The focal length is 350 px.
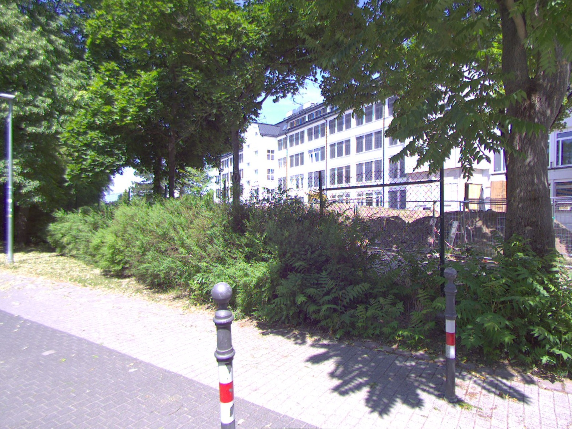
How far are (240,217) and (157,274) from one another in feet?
5.83

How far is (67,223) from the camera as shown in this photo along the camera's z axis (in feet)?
37.1

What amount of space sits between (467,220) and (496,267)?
10.7 meters

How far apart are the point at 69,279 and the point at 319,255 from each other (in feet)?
19.4

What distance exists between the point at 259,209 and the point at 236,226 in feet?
2.19

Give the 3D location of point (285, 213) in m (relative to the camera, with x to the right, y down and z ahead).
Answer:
(-0.01, -0.02, 5.78)

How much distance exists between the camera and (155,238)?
669 cm

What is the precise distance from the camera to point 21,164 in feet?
39.4

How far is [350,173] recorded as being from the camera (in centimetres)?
5286

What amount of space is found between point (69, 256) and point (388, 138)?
424 inches

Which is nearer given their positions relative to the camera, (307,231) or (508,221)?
(508,221)

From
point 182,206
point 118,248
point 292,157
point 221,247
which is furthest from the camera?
point 292,157

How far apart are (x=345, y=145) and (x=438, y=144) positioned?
5232cm

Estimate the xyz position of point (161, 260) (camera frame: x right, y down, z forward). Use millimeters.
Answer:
(-2048, 722, 5879)

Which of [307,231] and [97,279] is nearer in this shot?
[307,231]

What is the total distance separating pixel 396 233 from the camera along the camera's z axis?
15642 mm

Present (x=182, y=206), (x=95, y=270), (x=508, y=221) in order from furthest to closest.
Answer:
(x=95, y=270) > (x=182, y=206) > (x=508, y=221)

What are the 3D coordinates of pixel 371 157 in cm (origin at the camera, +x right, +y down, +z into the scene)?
(1209, -764, 4909)

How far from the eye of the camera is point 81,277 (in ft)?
25.2

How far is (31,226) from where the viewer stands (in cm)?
1594

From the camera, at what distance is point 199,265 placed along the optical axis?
569cm

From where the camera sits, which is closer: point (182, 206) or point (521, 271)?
point (521, 271)

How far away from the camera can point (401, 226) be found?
15929 millimetres
